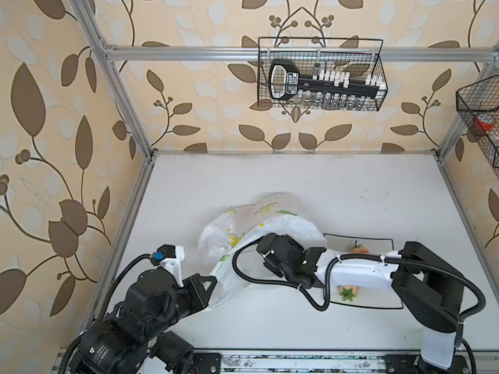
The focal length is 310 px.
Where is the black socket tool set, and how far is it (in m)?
(285, 83), 0.863 m
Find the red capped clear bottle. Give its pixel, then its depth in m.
(486, 122), 0.895 m
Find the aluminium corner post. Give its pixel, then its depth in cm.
(453, 134), 117.2 cm
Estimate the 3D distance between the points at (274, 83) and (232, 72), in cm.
20.1
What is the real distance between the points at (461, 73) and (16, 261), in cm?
131.4
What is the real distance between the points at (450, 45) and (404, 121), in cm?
28.2
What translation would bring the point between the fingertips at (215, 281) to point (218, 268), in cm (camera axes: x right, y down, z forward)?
0.4, -2.5, 1.2
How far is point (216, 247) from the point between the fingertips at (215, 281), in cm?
11.8
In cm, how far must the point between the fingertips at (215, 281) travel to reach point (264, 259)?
12.0
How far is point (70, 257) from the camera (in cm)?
82.5
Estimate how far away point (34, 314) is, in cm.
71.3
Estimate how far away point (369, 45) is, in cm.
92.4
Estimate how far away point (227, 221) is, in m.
0.87
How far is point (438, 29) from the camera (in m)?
0.89
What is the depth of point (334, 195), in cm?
110.2
